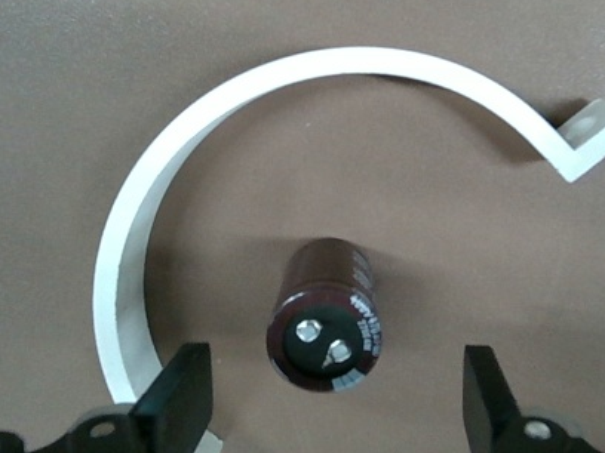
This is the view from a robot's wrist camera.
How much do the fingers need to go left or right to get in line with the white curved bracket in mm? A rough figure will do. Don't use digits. left: thirty-eight millimetres
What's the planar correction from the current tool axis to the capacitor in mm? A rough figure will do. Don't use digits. left: one millimetre, up: twenty-seven millimetres
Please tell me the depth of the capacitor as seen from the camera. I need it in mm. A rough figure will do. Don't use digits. one hundred forty-nine millimetres
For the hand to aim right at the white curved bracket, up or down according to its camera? up
